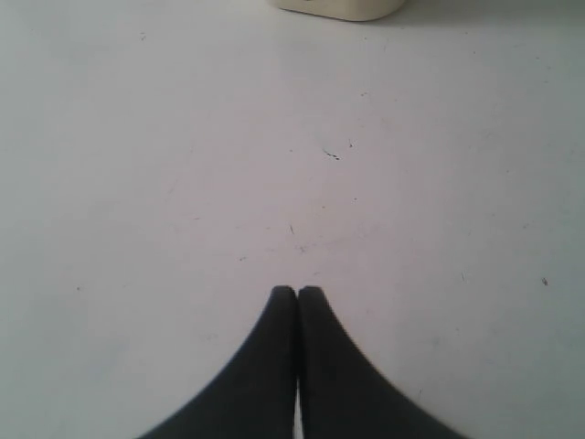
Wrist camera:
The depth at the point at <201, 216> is 301 millimeters.
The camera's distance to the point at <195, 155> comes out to 343 millimeters.
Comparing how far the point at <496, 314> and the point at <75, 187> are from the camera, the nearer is the point at <496, 314>.
